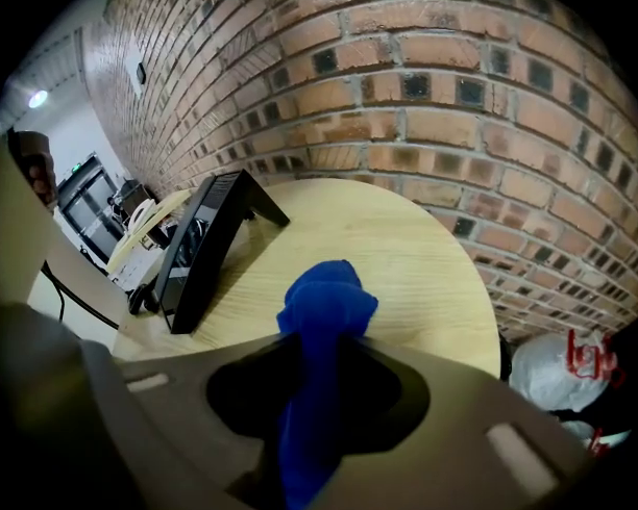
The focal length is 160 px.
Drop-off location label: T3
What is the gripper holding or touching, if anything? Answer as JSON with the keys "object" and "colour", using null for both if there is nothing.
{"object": "cloth", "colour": "blue"}
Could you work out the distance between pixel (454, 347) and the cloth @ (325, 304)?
Approximately 106 millimeters.
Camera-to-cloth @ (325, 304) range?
Approximately 104 millimeters.
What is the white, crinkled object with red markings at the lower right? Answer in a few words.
A plastic bag
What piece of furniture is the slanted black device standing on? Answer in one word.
Table
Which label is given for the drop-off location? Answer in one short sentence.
The drop-off location is labelled T3.
